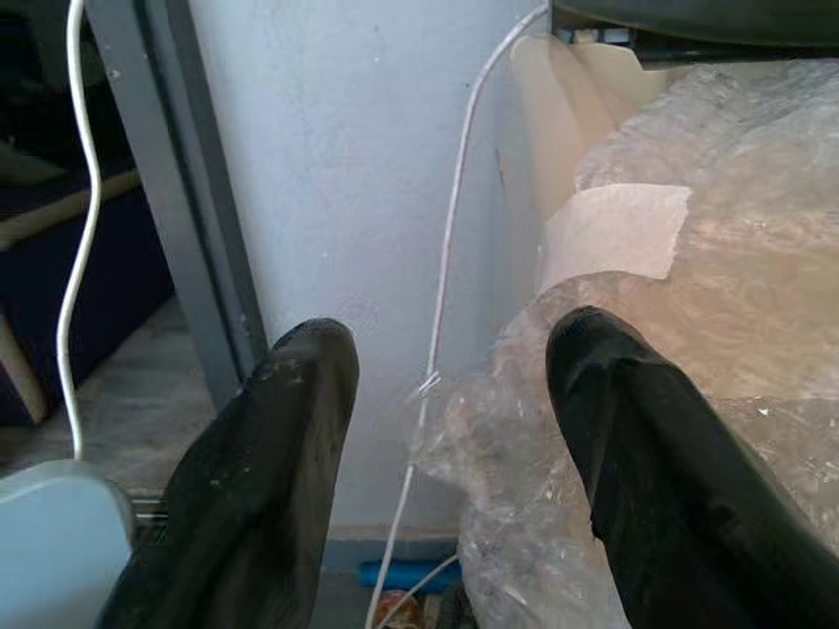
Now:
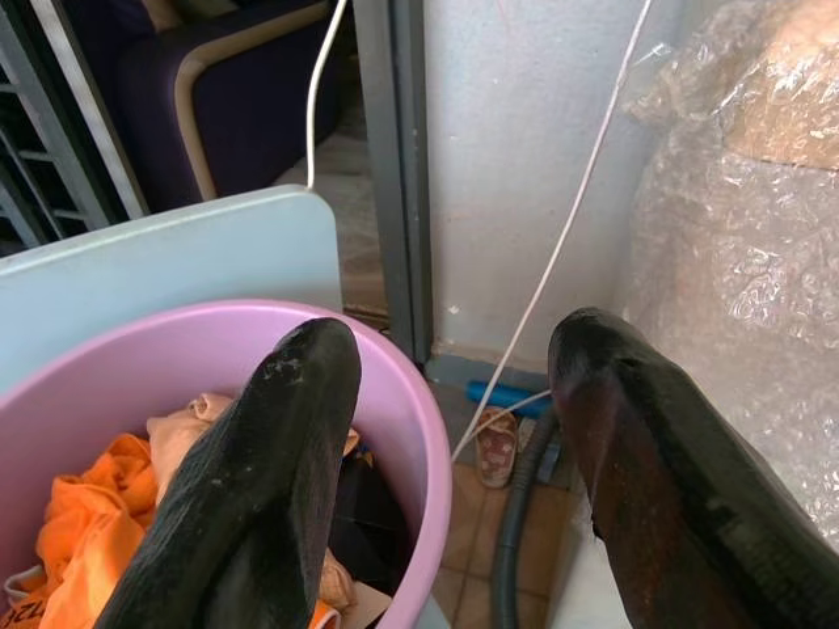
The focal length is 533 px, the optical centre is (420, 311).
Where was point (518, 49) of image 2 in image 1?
[339, 221]
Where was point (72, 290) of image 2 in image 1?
out of view
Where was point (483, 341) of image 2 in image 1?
[366, 516]
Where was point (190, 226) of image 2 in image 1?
out of view
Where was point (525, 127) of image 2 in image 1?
[363, 295]
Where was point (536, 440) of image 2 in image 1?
[445, 625]
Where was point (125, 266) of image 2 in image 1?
out of view
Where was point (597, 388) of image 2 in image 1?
on the gripper
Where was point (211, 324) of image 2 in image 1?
out of view
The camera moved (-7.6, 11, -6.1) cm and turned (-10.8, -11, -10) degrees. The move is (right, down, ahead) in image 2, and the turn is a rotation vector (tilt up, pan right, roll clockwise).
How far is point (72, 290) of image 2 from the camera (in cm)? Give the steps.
In image 1: out of view, so can't triangulate
Depth by eye ≈ 41.9 cm
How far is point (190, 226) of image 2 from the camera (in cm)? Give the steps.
In image 1: out of view, so can't triangulate
Depth by eye ≈ 44.1 cm
